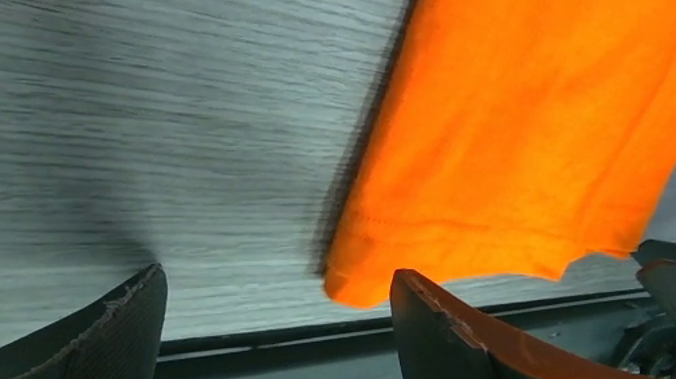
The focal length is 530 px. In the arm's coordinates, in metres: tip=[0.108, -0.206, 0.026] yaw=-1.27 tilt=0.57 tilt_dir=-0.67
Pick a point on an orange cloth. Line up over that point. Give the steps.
Orange cloth: pixel (554, 83)
Where the gripper would land: (254, 248)
Offset right in the picture ≈ 0.109 m
Offset up in the picture ≈ 0.040 m
Picture right, in the arm's axes = (cos(yaw), sin(yaw)) = (cos(-1.27), sin(-1.27)) = (0.296, -0.955)
Picture up, in the arm's axes = (-sin(yaw), cos(yaw)) = (0.955, 0.296)
Move = offset right × picture right + offset up × picture up = 0.109 × (0.296, -0.955) + 0.040 × (0.955, 0.296) = (0.070, -0.092) m
Goal = tip + move = (0.108, -0.206) + (0.070, -0.092) = (0.178, -0.298) m
Length of the move = √(0.070² + (-0.092)²) = 0.116 m
Already lined up (within 0.02 m)? 0.116 ≥ 0.02, so no
